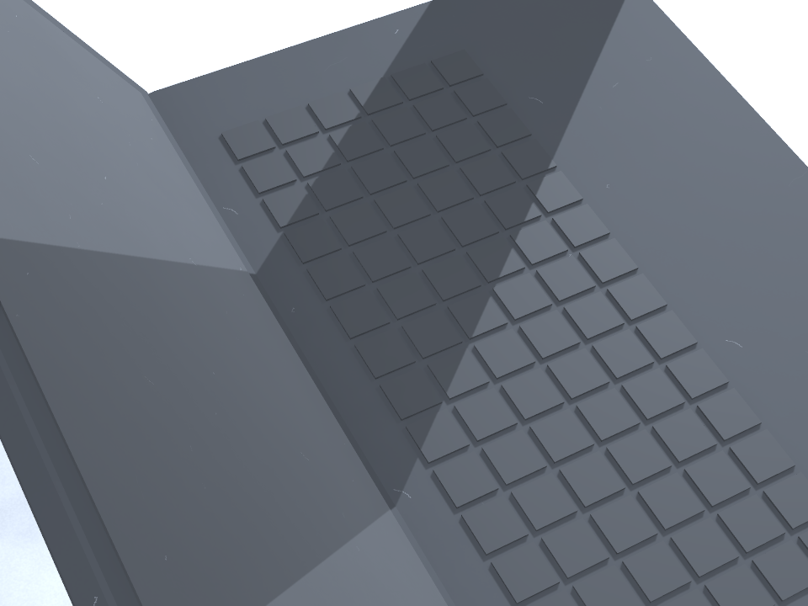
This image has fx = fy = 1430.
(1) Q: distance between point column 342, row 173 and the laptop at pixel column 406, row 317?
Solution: 72 millimetres
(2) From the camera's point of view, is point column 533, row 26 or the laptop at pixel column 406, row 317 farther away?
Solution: point column 533, row 26
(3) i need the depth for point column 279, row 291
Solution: 517 millimetres
